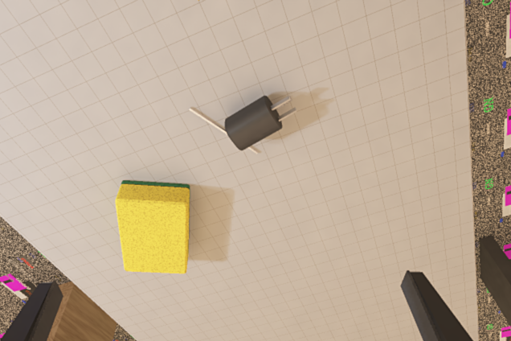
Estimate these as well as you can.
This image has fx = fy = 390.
Operator check: the driver bit left or right of TCP?
a) left
b) right
Answer: a
Operator check: the sponge left or right of TCP?
a) left
b) right
Answer: a
Operator check: the charger left or right of TCP?
a) left
b) right
Answer: b
Operator check: point [443, 228] left or right of TCP?
a) right
b) left
Answer: a
Operator check: point [291, 26] left or right of TCP?
a) right
b) left
Answer: a
